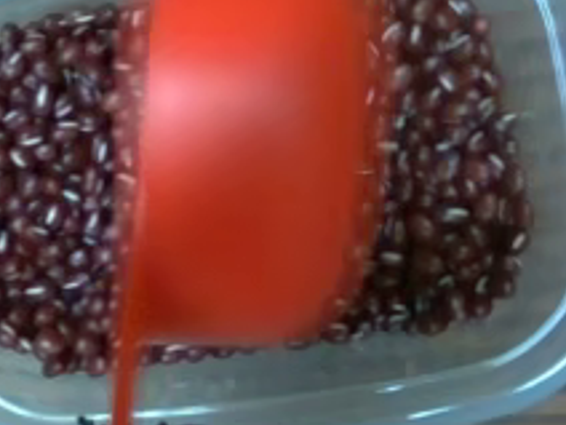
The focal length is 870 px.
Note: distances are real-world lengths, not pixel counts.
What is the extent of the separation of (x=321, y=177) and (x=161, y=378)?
14.0cm

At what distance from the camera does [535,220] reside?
8.21 inches

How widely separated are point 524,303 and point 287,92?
0.422 ft

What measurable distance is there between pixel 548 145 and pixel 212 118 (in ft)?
0.416

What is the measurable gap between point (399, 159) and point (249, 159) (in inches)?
5.23

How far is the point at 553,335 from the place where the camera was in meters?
0.185

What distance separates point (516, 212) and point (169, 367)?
0.093 metres

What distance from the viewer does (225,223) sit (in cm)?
9.2

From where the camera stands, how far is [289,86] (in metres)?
0.091

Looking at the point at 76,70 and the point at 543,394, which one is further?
the point at 76,70

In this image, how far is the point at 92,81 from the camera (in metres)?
0.204

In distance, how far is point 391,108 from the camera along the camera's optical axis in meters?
0.217

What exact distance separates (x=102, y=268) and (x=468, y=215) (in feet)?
0.290

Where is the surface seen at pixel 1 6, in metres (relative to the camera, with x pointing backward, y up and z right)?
(-0.190, 0.047, -0.064)

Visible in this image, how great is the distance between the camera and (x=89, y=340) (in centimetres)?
20.8

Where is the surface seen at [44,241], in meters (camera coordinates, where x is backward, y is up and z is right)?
(-0.204, -0.007, -0.058)

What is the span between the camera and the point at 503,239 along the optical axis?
21.6 centimetres

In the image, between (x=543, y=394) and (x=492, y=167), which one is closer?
(x=543, y=394)

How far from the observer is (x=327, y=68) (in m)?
0.093

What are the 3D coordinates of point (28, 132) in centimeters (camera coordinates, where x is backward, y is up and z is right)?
(-20.2, 1.9, -6.2)
